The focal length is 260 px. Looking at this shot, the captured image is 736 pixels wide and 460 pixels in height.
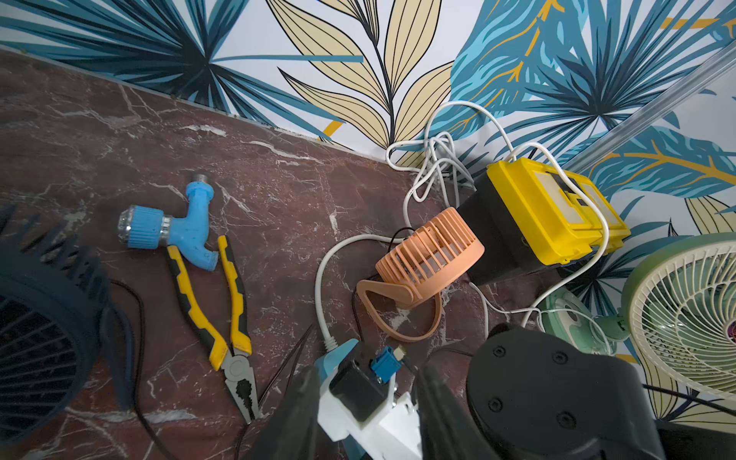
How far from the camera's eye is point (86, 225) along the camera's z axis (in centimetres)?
24.6

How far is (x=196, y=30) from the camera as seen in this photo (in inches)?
13.06

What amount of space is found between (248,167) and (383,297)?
10.30 inches

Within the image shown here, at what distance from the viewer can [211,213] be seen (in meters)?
0.31

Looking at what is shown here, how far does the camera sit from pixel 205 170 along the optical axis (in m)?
0.34

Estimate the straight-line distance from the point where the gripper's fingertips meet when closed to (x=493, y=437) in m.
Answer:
0.07

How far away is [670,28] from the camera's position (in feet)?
1.56

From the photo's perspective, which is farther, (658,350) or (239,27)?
(658,350)

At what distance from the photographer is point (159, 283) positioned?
9.91 inches

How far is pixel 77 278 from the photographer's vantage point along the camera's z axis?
0.499ft

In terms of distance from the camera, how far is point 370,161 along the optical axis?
0.52 metres

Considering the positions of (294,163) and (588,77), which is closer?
(294,163)

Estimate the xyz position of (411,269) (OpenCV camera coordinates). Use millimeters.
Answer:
(50, 42, 289)

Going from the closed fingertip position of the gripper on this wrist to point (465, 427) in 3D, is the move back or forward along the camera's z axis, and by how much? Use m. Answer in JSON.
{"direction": "back", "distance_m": 0.031}

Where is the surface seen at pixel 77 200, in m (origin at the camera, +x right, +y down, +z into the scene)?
(-0.283, -0.026, 0.252)

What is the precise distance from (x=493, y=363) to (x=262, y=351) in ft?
0.73

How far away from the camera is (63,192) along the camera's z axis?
0.819 feet

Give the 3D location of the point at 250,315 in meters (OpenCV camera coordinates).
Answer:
(-0.125, 0.086, 0.277)

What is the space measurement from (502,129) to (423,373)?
566 millimetres

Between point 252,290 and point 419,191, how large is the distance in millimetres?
384

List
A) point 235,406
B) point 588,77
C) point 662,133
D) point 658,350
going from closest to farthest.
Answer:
point 235,406 → point 658,350 → point 588,77 → point 662,133

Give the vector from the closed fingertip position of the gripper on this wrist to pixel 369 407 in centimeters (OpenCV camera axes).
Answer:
(0.2, 5.4, 6.6)

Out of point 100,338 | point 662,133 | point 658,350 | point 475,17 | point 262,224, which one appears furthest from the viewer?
point 662,133

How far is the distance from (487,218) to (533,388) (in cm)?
36.0

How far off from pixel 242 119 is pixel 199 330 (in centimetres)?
32.4

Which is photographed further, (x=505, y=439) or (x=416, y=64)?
(x=416, y=64)

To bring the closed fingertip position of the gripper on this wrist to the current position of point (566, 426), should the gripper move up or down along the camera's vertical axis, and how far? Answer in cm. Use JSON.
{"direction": "down", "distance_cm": 2.8}
